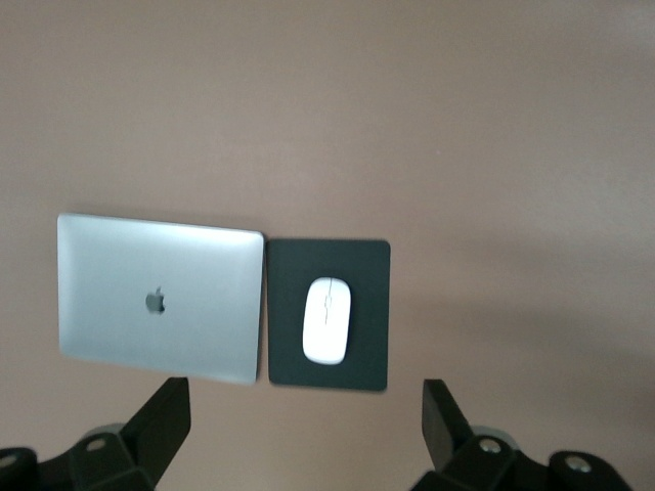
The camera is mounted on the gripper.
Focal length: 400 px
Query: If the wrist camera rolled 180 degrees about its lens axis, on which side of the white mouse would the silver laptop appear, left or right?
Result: Right.
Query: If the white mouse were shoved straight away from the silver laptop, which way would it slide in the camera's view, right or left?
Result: Right.
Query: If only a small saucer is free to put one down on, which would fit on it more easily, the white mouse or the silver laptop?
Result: The white mouse.
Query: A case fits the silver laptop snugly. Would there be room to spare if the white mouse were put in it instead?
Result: Yes.
